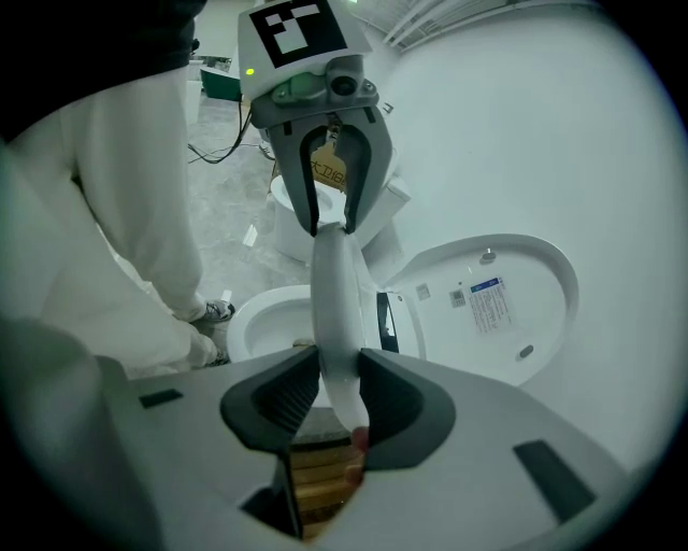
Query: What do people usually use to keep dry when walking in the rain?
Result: An umbrella or a raincoat
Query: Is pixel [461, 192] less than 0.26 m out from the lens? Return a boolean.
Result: False
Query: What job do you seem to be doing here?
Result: I seem to be handling a long white object with two grippers, perhaps passing it from one to the other, beside an open toilet.
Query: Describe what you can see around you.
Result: I see a room with pale walls and a grey floor, with an open toilet in front of me and another white fixture behind it. A person stands on the left, and a second gripper with a black-and-white marker on it reaches in from the top. A long white object is held between that gripper and my own jaws.
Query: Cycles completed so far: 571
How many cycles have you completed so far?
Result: 571 cycles
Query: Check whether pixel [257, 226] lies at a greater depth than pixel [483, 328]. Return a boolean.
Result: True
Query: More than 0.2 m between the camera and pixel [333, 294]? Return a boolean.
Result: False
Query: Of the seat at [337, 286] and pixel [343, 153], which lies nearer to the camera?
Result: seat at [337, 286]
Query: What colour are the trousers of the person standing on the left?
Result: The person's trousers are white or a very pale shade.
